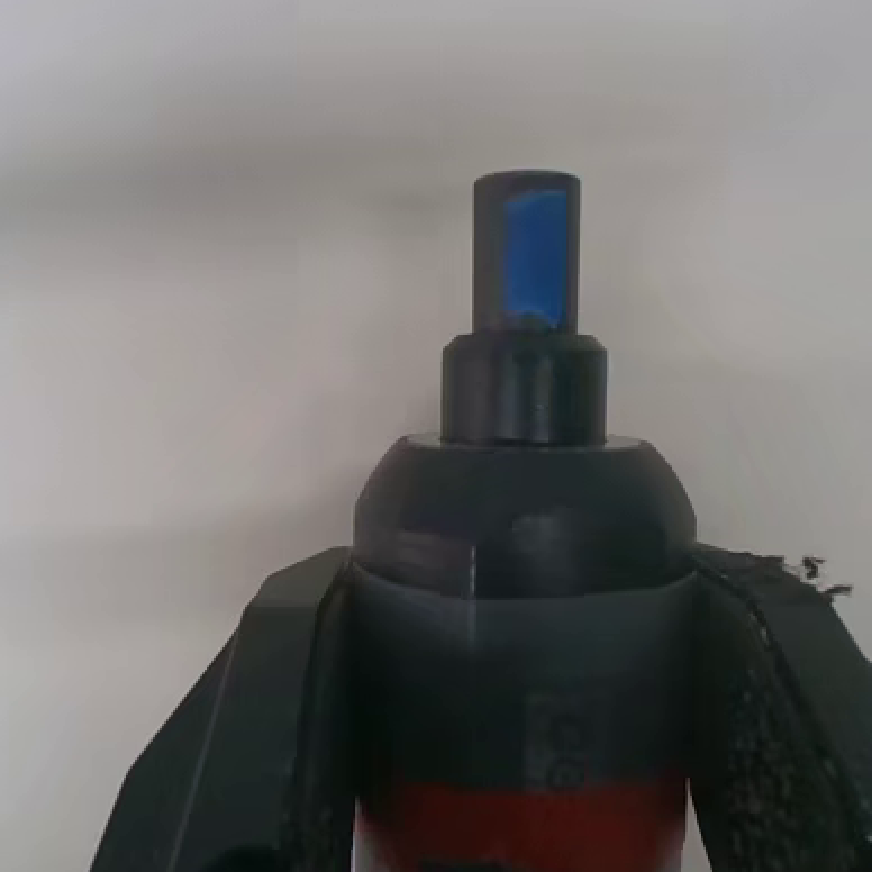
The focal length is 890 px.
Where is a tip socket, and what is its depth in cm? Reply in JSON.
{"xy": [524, 266], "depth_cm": 8.2}
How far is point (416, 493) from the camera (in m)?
0.081
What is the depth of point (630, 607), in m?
0.078
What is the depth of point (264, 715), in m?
0.067
